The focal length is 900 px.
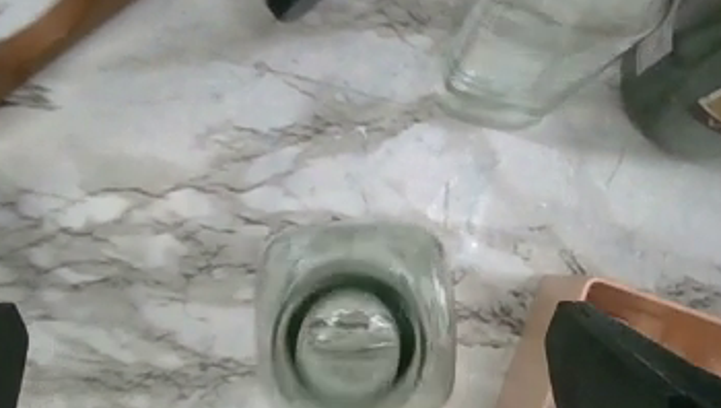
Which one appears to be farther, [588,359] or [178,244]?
[178,244]

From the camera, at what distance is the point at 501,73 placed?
13.60 inches

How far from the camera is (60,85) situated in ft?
1.421

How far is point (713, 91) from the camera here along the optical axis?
1.103 feet

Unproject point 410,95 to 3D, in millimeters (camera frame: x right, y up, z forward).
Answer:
(24, 52, 434)

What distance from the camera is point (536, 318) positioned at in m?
0.404

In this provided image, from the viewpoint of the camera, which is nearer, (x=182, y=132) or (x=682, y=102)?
(x=682, y=102)

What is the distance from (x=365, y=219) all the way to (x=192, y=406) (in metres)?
0.122

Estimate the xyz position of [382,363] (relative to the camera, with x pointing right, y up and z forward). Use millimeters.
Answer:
(4, -30, 170)

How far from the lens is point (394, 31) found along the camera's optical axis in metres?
0.436

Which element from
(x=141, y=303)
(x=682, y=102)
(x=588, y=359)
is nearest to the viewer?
(x=588, y=359)

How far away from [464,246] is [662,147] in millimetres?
105

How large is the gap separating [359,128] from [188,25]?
9.8 cm

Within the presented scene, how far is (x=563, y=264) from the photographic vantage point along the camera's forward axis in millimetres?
428

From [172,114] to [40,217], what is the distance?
82 millimetres

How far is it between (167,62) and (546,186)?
0.633 ft

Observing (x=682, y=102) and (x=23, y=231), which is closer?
(x=682, y=102)

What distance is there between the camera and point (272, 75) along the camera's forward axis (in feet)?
1.424

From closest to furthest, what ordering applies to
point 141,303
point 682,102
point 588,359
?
point 588,359
point 682,102
point 141,303

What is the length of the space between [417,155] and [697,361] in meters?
0.155

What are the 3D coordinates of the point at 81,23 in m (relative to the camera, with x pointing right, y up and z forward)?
(-0.132, 0.085, 0.415)

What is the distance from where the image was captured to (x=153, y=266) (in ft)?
1.402

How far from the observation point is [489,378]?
1.394ft
